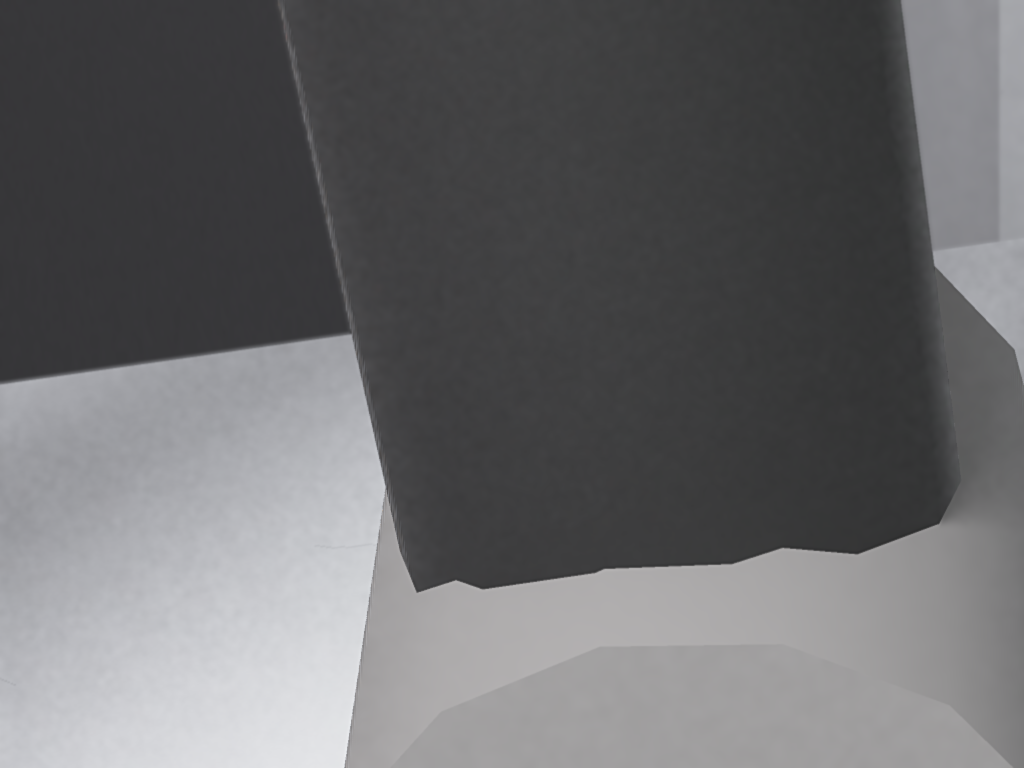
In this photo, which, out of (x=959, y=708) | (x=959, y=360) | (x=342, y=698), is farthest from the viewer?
(x=342, y=698)

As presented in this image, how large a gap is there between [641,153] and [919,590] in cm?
7.7

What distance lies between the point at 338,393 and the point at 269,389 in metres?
0.015

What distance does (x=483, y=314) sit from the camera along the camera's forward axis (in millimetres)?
475

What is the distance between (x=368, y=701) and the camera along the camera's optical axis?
0.512 metres

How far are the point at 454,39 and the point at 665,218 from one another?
1.35 inches

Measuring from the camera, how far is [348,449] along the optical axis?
2.641 ft

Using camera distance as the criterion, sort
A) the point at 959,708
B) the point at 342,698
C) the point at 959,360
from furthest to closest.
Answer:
the point at 342,698, the point at 959,360, the point at 959,708

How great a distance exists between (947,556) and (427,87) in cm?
10.2

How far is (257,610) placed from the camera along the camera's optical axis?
759mm

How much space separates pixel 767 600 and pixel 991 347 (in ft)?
0.337

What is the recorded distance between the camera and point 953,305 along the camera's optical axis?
22.41 inches

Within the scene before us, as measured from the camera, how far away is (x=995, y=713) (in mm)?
490

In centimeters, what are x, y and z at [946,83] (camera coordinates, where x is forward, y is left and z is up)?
(189.3, -21.5, 14.9)

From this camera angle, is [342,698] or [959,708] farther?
[342,698]

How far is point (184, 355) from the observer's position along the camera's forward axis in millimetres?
2028

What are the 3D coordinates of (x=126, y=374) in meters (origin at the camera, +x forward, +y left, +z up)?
(0.836, 0.084, 0.002)

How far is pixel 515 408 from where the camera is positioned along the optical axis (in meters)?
0.482

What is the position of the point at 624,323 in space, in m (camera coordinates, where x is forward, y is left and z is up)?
(0.471, -0.014, 0.007)

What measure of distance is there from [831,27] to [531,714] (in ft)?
0.310

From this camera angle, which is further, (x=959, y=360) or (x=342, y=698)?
(x=342, y=698)

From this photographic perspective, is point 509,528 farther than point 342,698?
No

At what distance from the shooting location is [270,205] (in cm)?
215.5
